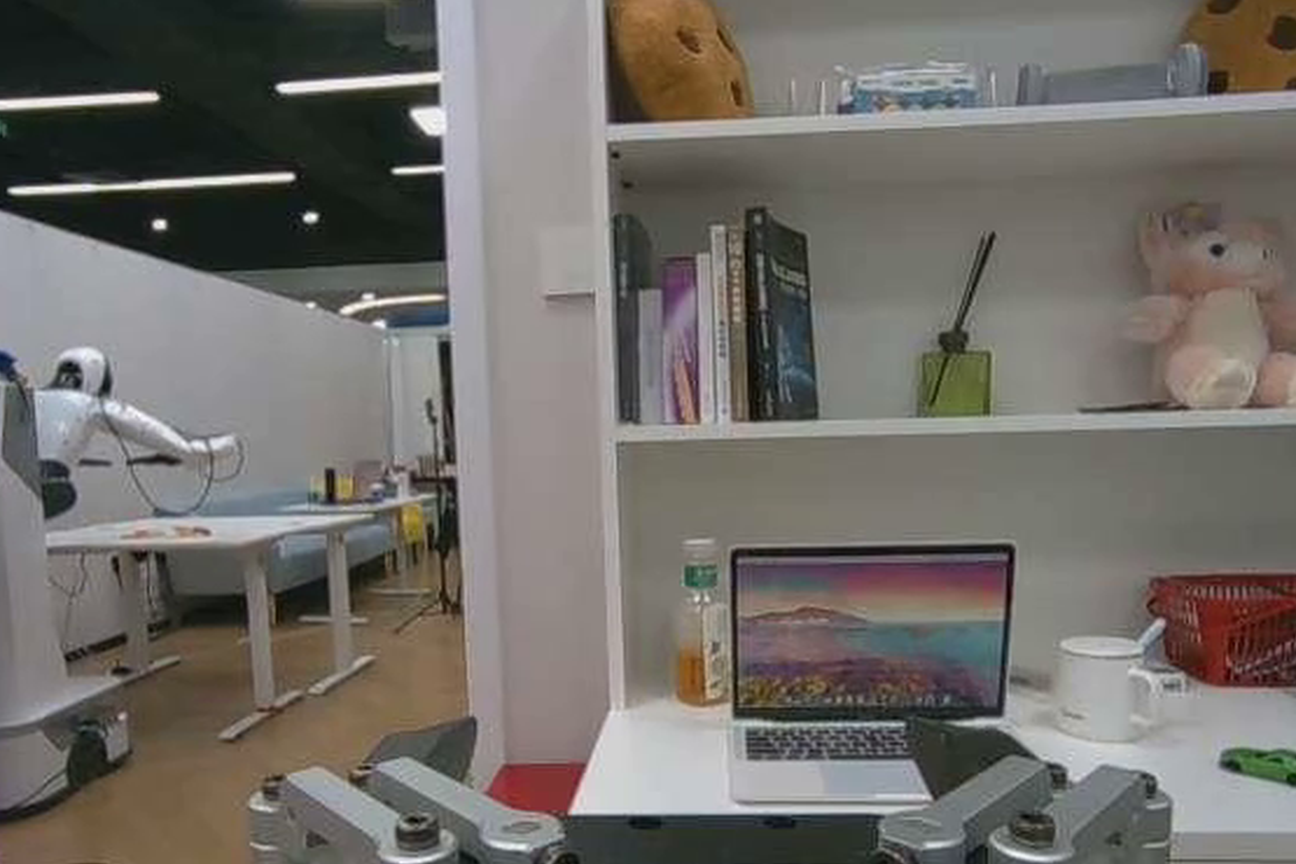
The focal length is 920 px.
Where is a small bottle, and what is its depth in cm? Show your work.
Pixel: (701, 626)
Opposite edges: (701, 540), (701, 704)
Span in pixels = 704 - 540 = 164 px
Real span ≈ 20.0 cm
Distance from the camera = focal length · real span / span in pixels = 920 · 20.0 / 164 = 112.2 cm
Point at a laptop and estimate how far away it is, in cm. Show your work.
Pixel: (853, 638)
Opposite edges: (734, 673), (1005, 673)
Span in pixels = 1005 - 734 = 271 px
Real span ≈ 29.3 cm
Distance from the camera = focal length · real span / span in pixels = 920 · 29.3 / 271 = 99.5 cm
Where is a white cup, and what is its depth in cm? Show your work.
Pixel: (1112, 697)
Opposite edges: (1105, 742), (1120, 638)
Span in pixels = √((1120 - 1105)² + (742 - 638)²) = 105 px
Real span ≈ 11.0 cm
Distance from the camera = focal length · real span / span in pixels = 920 · 11.0 / 105 = 96.4 cm
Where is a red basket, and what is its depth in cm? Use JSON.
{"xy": [1231, 622], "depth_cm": 111.1}
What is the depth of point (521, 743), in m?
1.40
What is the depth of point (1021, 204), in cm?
124.9
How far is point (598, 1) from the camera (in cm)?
101.9
